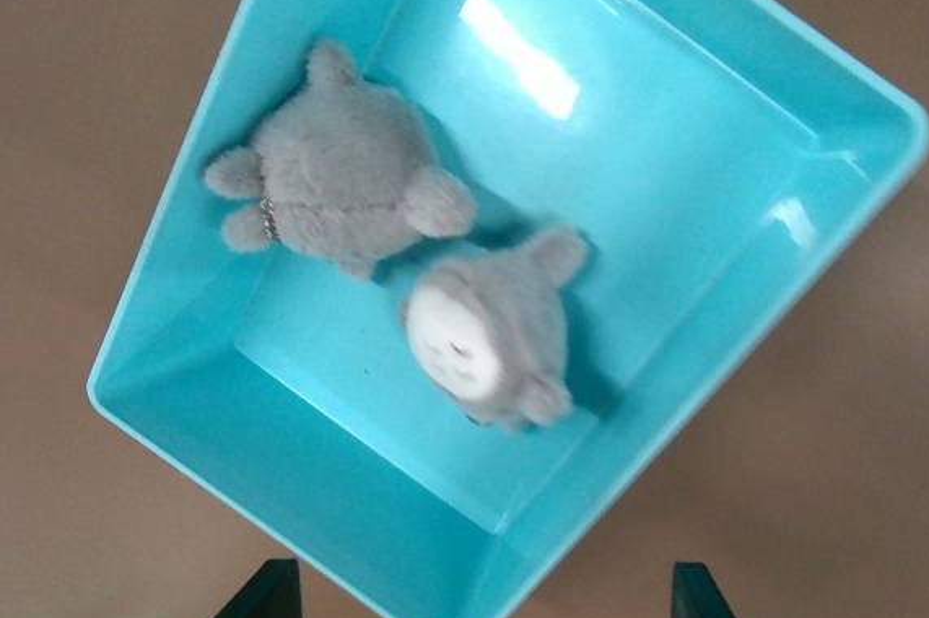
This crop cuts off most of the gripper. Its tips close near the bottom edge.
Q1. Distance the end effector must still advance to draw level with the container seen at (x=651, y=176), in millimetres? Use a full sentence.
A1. Only counting the approach direction, the container seen at (x=651, y=176) is forward of the fingertip plane by 179 mm.

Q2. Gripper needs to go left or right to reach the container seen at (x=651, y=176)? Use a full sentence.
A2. Horizontally, the container seen at (x=651, y=176) is offset from the gripper to the right.

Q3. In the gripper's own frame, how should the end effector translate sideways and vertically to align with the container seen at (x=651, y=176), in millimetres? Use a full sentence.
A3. In the gripper frame, pointing the fingers straight at the container seen at (x=651, y=176) calls for a shift of 76 mm to the right and 143 mm up.

